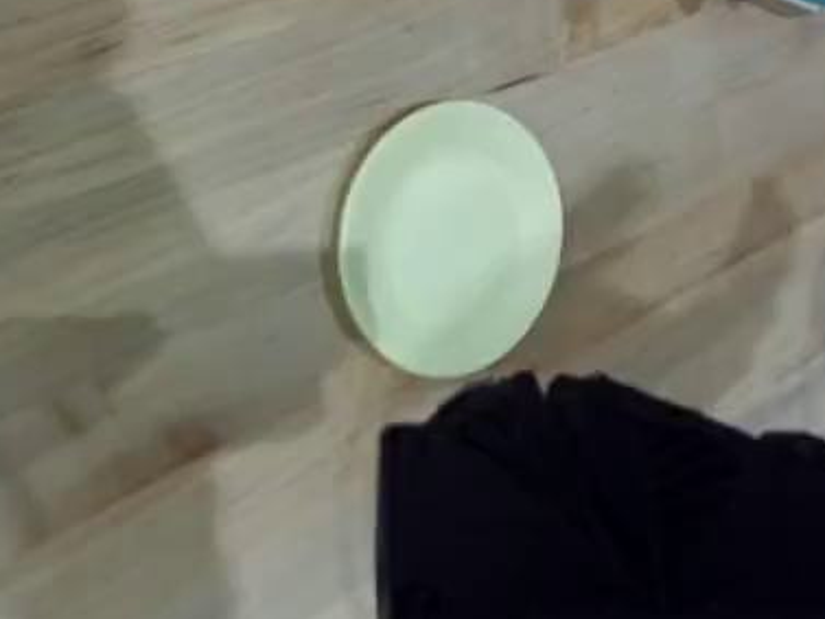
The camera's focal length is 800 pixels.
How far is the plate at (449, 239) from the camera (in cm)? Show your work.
True size ≈ 11.8 cm
Edges: (419, 377), (474, 100)
Apparent size = √((474 - 419)² + (377 - 100)²) = 282 px
Distance = focal length × true size / apparent size = 800 × 11.8 / 282 = 33.5 cm
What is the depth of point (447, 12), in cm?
32.2
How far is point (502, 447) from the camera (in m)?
0.165
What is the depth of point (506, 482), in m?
0.154
